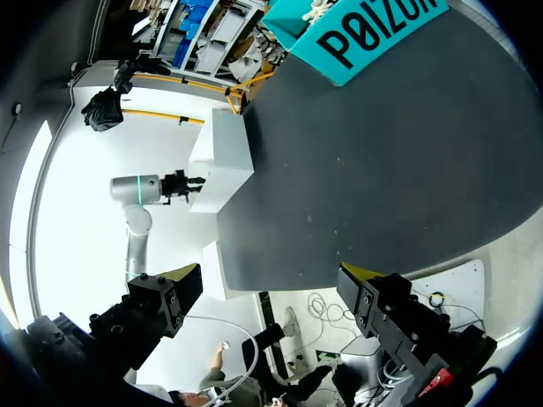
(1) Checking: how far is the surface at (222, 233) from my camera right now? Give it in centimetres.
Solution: 82.5 cm
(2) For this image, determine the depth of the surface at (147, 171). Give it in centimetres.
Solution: 154.8 cm
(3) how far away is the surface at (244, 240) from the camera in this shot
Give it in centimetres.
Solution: 65.3 cm
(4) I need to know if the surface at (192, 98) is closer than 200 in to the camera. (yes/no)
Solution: yes
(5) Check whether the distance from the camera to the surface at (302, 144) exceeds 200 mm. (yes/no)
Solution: yes
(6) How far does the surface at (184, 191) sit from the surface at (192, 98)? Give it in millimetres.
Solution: 1944 mm
